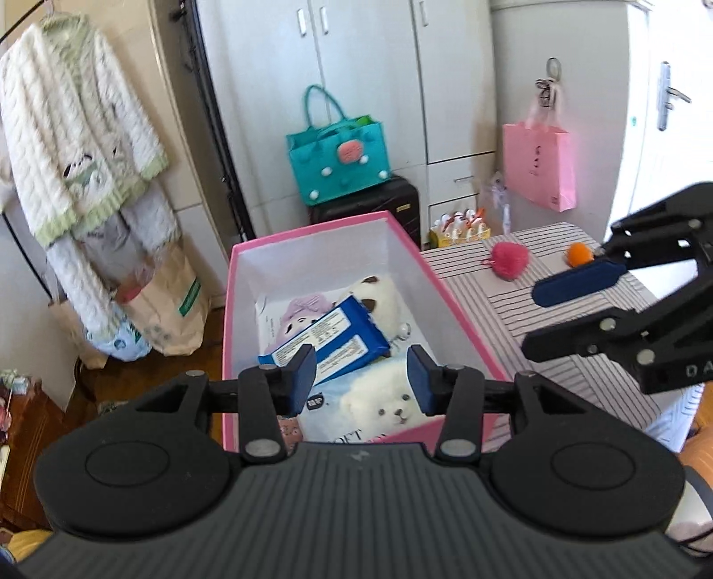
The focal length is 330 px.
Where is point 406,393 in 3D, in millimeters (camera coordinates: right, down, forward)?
(43, 108, 291)

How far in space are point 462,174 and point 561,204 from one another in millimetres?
506

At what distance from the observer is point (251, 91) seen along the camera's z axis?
915 mm

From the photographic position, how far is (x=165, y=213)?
43.03 inches

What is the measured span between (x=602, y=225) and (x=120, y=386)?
6.453 ft

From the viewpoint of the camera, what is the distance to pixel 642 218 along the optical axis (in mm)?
139

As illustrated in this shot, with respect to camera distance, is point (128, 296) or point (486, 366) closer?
point (486, 366)

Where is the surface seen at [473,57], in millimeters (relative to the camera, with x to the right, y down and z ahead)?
(442, -843, 1034)

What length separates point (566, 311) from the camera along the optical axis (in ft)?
1.285

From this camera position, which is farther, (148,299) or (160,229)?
(160,229)

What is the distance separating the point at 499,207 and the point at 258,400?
4.614 ft

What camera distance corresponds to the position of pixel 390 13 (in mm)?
872

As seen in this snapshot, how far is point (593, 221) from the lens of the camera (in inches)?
33.98

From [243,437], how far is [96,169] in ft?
3.128

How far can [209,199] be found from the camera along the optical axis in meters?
1.210

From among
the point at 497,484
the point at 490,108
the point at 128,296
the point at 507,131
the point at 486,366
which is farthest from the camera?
the point at 490,108

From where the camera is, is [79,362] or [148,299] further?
[79,362]

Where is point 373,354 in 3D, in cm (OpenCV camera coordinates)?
(1.4, 7.5, 31.1)

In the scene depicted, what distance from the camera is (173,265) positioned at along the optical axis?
1.057m

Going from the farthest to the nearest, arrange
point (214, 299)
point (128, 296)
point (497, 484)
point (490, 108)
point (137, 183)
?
point (214, 299) → point (490, 108) → point (128, 296) → point (137, 183) → point (497, 484)

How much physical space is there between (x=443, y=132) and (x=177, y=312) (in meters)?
1.193

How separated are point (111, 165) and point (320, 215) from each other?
2.228 ft

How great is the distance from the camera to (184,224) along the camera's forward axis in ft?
3.921
